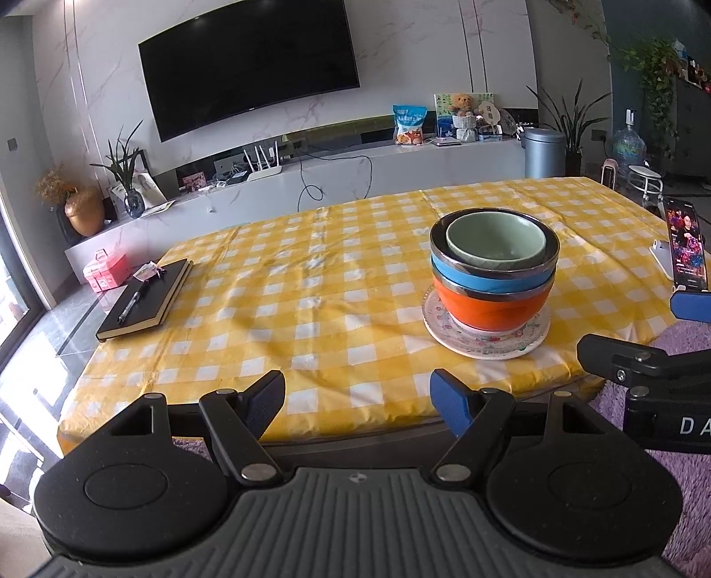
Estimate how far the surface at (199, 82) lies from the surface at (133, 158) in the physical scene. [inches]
23.6 in
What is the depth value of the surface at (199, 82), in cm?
140.0 cm
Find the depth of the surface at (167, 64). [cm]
129.5 cm
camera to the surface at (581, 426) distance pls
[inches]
2.9 in
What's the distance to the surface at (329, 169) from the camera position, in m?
1.639 m
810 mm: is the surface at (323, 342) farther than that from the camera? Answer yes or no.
no
